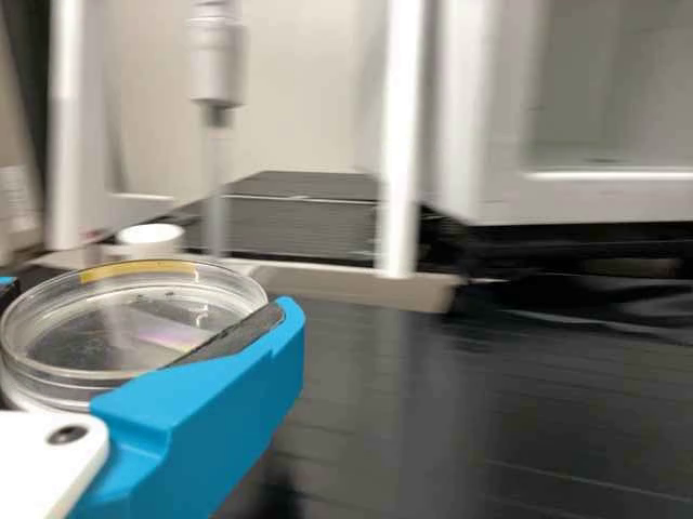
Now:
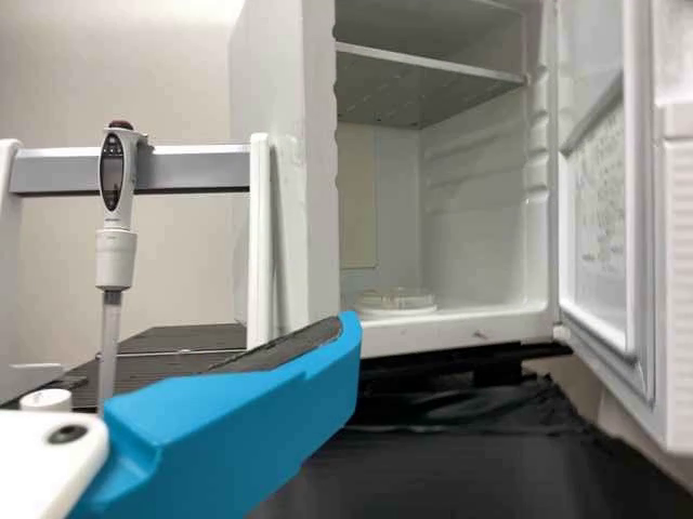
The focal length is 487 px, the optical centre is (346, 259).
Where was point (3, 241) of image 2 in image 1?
[87, 37]
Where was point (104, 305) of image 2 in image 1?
[205, 127]
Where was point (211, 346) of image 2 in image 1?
[330, 195]
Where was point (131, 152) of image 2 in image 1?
out of view
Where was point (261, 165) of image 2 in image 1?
out of view
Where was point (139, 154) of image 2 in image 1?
out of view
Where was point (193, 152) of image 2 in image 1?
out of view
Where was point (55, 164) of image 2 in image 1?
out of view
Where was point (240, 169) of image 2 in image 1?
out of view
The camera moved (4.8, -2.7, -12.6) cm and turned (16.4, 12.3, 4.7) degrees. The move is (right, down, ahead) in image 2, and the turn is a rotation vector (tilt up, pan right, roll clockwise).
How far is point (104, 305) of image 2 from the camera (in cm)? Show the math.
In image 1: (205, 127)
Lens distortion: small
Corrected for the turn = (205, 127) rotated by (-16.4, -12.3, -4.7) degrees = (83, 282)
Disparity in y = 282 − 305 = -23 px
Pixels from centre = 282 − 259 = 23 px
Depth = (focal length × move down − pixels from centre × move ahead) / disparity = (487 × (-2.7) − 23 × (-12.6)) / (-23) = (-1314.9 − (-289.8)) / (-23) = -1025.1 / (-23) = 44.6 cm
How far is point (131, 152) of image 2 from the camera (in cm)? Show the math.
In image 1: out of view, so can't triangulate
Estimated depth ≈ 47.7 cm
